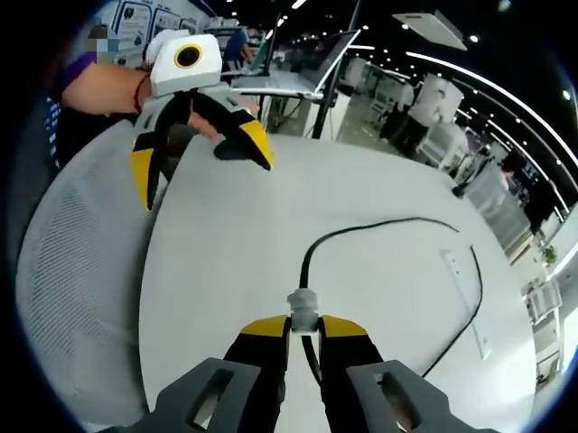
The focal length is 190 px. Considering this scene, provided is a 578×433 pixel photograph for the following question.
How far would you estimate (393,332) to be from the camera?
0.708ft

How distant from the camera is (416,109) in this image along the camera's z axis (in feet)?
7.491

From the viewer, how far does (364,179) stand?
46.1 cm

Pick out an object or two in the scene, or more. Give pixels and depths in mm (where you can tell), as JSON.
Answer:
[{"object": "cable", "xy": [361, 227]}, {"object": "gland", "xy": [303, 305], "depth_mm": 111}]

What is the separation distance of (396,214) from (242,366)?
0.429 metres

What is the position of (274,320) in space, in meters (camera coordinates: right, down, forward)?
(-0.013, 0.053, 0.095)

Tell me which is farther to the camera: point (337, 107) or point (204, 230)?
point (337, 107)

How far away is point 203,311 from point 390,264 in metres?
0.294

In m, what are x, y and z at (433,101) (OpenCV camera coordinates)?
(2.179, -1.986, 2.002)

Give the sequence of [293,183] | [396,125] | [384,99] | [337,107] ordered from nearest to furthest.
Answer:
[293,183]
[337,107]
[396,125]
[384,99]

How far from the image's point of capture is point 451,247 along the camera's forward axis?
375 mm

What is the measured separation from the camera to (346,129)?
2912 millimetres

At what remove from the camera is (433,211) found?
0.461 m

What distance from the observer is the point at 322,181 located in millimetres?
408

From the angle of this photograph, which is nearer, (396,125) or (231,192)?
(231,192)

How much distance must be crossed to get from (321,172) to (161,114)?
360mm

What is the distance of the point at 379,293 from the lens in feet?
0.839

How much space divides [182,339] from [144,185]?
0.557ft
